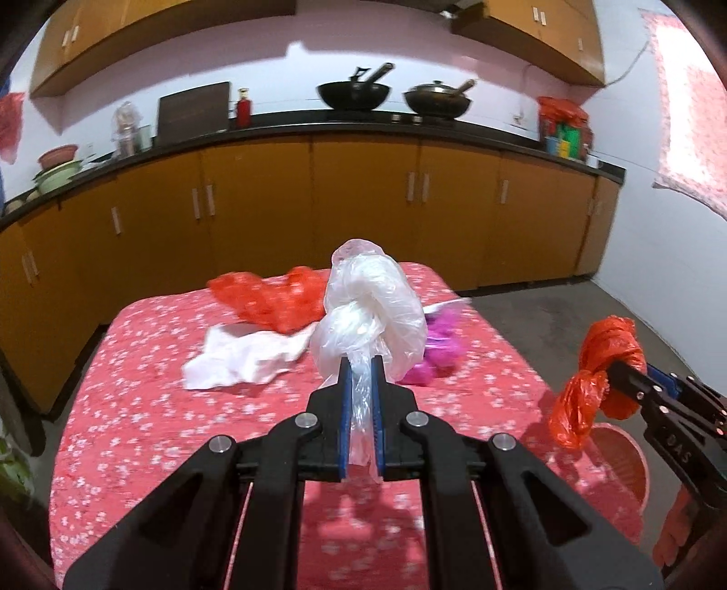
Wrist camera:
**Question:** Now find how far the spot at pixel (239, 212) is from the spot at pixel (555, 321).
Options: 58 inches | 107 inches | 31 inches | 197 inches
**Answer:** 58 inches

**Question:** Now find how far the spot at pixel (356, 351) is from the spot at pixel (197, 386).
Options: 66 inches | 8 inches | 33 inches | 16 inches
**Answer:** 8 inches

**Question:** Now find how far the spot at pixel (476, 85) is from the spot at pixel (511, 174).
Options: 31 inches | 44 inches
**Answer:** 31 inches

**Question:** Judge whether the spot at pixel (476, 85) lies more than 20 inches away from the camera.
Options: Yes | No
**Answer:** Yes

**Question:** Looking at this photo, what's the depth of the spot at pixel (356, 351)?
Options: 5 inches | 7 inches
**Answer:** 5 inches

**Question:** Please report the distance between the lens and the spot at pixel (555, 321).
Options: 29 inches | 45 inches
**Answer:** 45 inches

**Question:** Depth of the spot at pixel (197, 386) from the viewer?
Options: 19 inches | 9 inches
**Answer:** 9 inches

